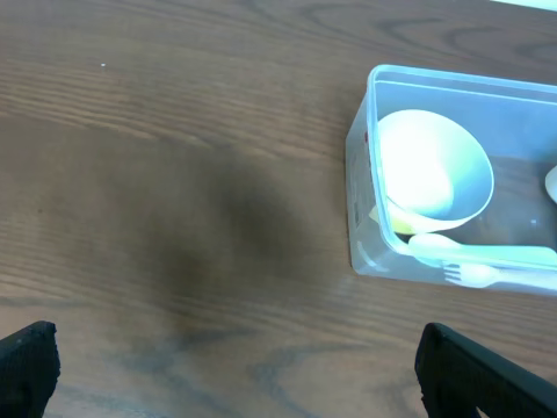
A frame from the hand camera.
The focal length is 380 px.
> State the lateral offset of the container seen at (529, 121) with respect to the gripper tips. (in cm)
right: 30.3 cm
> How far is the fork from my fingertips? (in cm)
roughly 30.3 cm
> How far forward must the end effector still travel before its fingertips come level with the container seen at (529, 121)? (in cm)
roughly 31.2 cm
